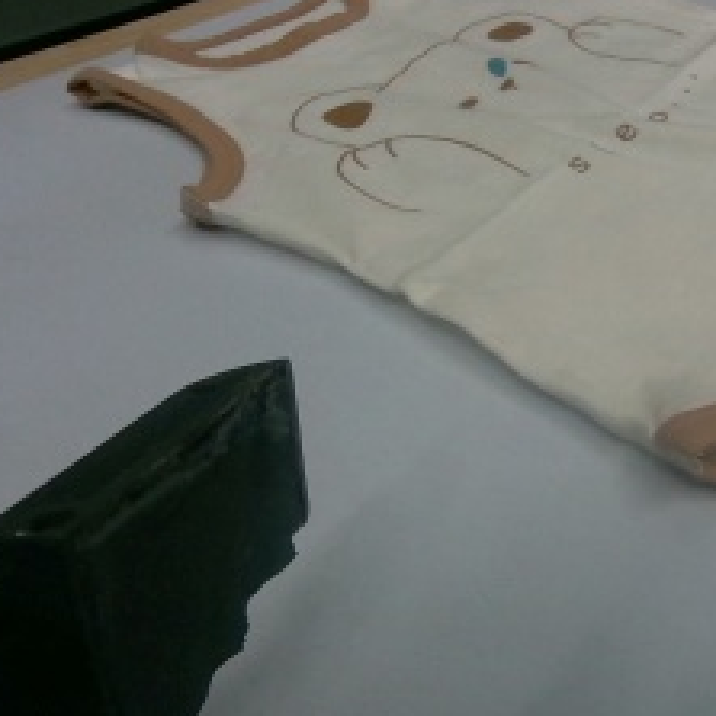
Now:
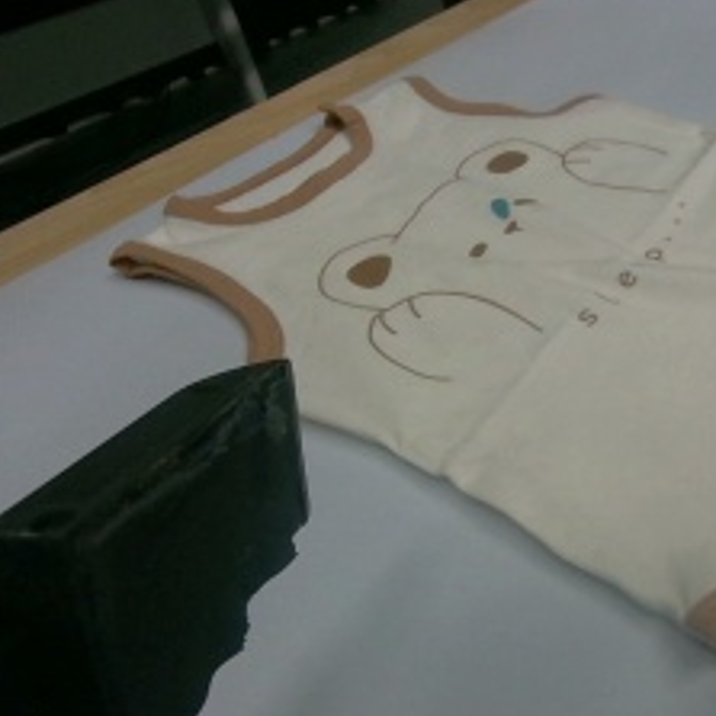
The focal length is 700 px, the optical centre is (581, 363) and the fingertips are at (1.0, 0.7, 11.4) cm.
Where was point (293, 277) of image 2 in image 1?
[265, 115]
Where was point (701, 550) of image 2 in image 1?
[681, 379]
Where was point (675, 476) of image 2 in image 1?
[659, 310]
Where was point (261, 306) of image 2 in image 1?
[226, 137]
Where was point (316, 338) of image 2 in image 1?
[280, 167]
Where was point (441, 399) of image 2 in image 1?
[406, 227]
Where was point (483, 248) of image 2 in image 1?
[473, 101]
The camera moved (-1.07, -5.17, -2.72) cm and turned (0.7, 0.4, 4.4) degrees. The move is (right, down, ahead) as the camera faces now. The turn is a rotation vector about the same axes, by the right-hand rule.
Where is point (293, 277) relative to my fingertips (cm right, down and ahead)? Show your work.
Same point in image 1: (265, 115)
Lens distortion: small
Corrected for the turn = (265, 115) rotated by (-0.7, -0.4, -4.4) degrees = (243, 149)
Shift in y = 149 − 277 = -128 px
Pixels from centre = 149 − 363 = -214 px
Depth = (focal length × move down − pixels from centre × move ahead) ÷ shift = (700 × (-5.17) − (-214) × (-2.72)) ÷ (-128) = (-3619 − 582.08) ÷ (-128) = -4201.08 ÷ (-128) = 32.8 cm
Right of the camera = (x − centre x) × depth ÷ focal length = (293 − 581) × 32.8 ÷ 700 = -13.5 cm
Down from the camera = (y − centre y) × depth ÷ focal length = (277 − 363) × 32.8 ÷ 700 = -4.0 cm
From the fingertips = (right, down, depth) − fingertips = (-13.5, -4.0, 32.8) − (1.0, 0.7, 11.4) = (-14.5, -4.7, 21.4) cm
If I closed now, would that point be between the fingertips? no
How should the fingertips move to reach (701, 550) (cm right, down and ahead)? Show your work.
Same point in image 1: (681, 379)
Lens distortion: small
Corrected for the turn = (681, 379) rotated by (-0.7, -0.4, -4.4) degrees = (677, 380)
Shift in y = 380 − 550 = -170 px
Pixels from centre = 380 − 363 = 17 px
Depth = (focal length × move down − pixels from centre × move ahead) ÷ shift = (700 × (-5.17) − 17 × (-2.72)) ÷ (-170) = (-3619 − (-46.24)) ÷ (-170) = -3572.76 ÷ (-170) = 21.0 cm
Right of the camera = (x − centre x) × depth ÷ focal length = (701 − 581) × 21.0 ÷ 700 = 3.6 cm
Down from the camera = (y − centre y) × depth ÷ focal length = (550 − 363) × 21.0 ÷ 700 = 5.6 cm
From the fingertips = (right, down, depth) − fingertips = (3.6, 5.6, 21.0) − (1.0, 0.7, 11.4) = (2.6, 4.9, 9.6) cm
If I closed now, would that point be between the fingertips? no
